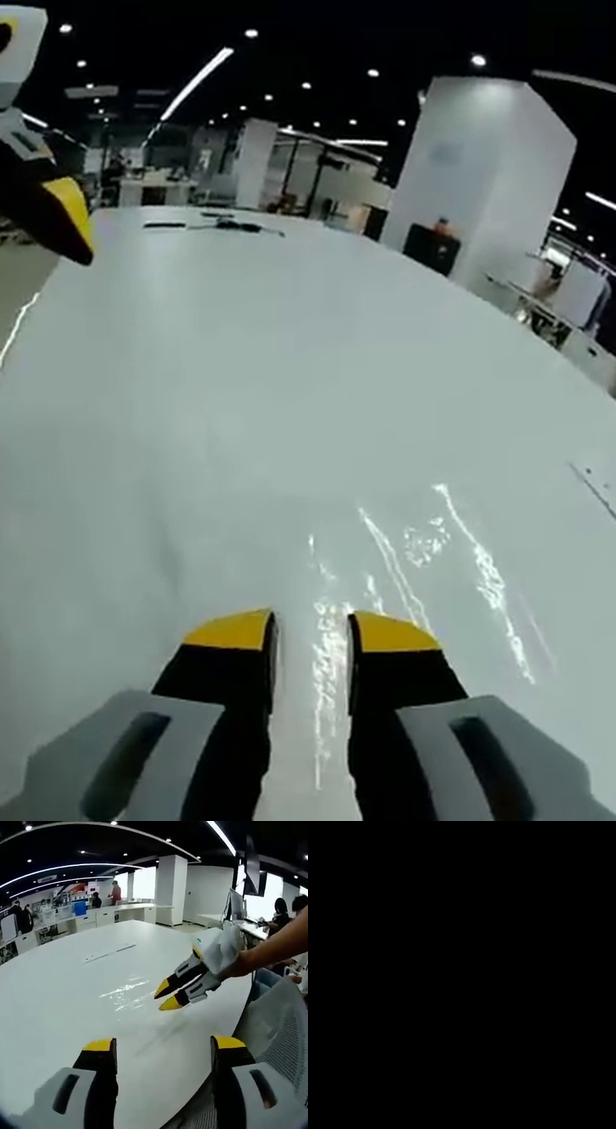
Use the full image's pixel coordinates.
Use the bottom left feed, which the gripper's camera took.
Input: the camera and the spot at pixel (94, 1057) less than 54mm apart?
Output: No.
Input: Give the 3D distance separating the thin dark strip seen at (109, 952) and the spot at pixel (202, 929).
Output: Around 4131mm.
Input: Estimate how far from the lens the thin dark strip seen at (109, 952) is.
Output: Around 624mm.
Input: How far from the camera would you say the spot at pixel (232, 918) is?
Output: Around 727mm.
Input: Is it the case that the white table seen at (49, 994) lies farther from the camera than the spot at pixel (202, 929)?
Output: No.
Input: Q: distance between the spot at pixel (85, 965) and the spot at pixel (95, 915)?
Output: Around 2049mm.
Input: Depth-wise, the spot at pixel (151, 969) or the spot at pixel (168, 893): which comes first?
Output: The spot at pixel (151, 969).
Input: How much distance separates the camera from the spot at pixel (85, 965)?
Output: Around 520mm.
